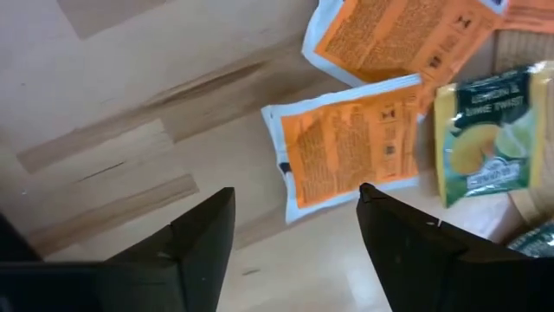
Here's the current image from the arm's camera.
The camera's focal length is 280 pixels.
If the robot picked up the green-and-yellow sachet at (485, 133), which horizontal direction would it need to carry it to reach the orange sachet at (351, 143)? left
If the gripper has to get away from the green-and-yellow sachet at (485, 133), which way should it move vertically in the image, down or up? down
